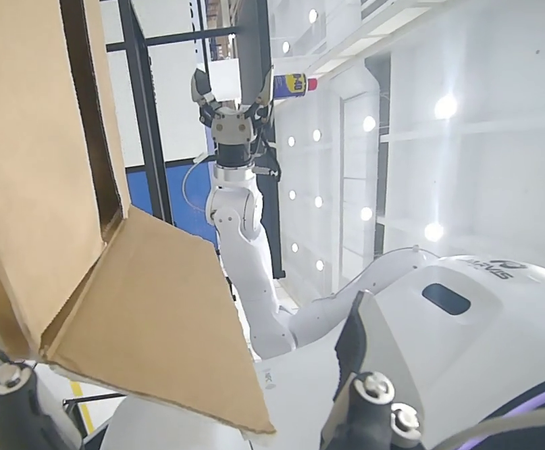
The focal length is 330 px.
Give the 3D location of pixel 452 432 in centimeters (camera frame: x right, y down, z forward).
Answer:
(17.0, 19.0, 30.2)

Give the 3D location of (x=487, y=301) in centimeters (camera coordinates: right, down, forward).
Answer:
(21.7, 7.8, 36.0)

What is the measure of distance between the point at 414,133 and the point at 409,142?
0.491ft

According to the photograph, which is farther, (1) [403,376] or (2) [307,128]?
(2) [307,128]

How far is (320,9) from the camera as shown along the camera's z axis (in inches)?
214.04

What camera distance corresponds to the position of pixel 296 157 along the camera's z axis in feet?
22.127

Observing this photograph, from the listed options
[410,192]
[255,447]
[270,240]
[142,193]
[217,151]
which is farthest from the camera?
[410,192]

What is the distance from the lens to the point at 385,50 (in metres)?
5.404

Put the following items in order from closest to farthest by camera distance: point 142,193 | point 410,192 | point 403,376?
point 403,376 → point 142,193 → point 410,192

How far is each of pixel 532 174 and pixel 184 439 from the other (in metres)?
4.786

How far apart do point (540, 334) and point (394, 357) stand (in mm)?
301

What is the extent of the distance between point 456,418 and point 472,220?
16.693 ft

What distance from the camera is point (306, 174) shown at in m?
6.717

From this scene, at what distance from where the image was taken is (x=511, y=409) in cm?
29.4

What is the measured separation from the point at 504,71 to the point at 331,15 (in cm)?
236.2

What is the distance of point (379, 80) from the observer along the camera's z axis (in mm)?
5568

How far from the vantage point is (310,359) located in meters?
0.414

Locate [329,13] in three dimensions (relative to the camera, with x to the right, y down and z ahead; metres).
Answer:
(0.765, -2.943, 5.205)

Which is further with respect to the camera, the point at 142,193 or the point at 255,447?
the point at 142,193

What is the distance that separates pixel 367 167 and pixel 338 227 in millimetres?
1108

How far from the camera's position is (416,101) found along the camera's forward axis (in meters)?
5.229

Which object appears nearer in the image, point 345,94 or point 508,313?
point 508,313

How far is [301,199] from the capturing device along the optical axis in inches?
266.52
